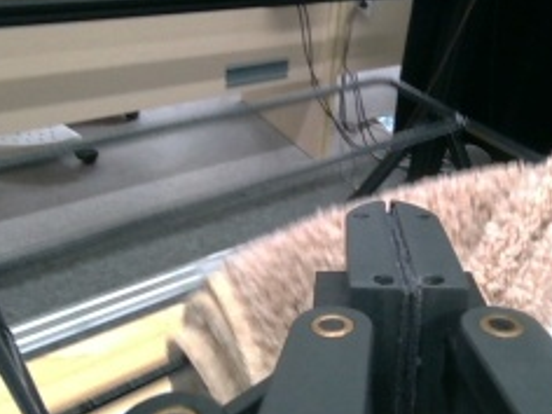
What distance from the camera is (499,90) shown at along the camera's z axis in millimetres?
1499

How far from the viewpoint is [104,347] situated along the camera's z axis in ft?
1.51

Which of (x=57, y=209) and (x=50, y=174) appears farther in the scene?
(x=50, y=174)

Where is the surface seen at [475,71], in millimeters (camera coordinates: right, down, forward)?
(590, -401, 1446)

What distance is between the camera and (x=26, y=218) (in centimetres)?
153.8

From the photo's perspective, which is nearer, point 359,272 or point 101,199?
point 359,272

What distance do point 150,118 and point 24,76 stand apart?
78.9cm

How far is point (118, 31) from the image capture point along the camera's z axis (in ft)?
4.23

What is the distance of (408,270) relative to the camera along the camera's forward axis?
0.08 m

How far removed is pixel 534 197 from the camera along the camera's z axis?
5.14 inches

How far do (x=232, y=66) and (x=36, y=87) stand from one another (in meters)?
0.51

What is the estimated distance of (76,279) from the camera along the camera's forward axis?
1.37 m

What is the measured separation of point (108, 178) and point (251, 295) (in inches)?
65.86

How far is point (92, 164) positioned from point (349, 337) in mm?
1820

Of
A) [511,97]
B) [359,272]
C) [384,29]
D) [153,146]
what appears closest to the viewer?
[359,272]

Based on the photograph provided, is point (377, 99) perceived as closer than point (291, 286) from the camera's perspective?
No

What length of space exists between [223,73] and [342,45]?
0.40 metres

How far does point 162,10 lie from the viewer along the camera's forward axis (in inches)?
37.96

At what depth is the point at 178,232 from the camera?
154.2 cm

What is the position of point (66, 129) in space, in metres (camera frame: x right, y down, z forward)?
(-0.668, -0.249, 1.729)

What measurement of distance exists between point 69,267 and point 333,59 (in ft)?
3.27

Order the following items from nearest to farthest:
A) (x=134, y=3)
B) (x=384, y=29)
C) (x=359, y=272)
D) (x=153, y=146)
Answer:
(x=359, y=272), (x=134, y=3), (x=384, y=29), (x=153, y=146)

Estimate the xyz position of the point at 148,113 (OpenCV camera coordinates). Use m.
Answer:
(-0.486, -0.362, 2.044)
